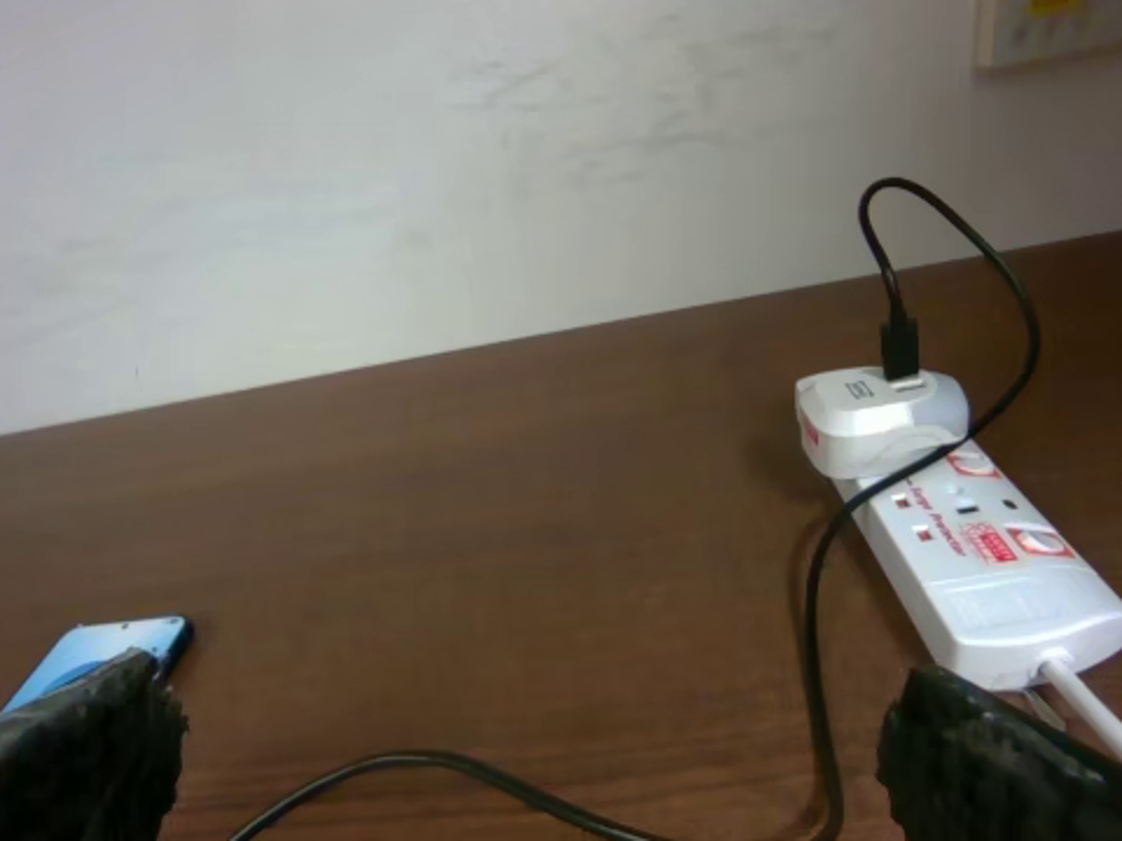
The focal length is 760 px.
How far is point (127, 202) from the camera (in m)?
0.57
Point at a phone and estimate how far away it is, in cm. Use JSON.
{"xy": [89, 643], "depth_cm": 37.7}
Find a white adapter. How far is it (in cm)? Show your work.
Location: (875, 421)
Edges: (802, 427), (967, 413)
Span in pixels = sqrt((967 - 802)^2 + (427 - 413)^2) = 166 px
Real span: about 7.1 cm
Distance = focal length * real span / span in pixels = 760 * 7.1 / 166 = 32.5 cm
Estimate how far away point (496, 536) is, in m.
0.40
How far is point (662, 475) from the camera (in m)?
0.42
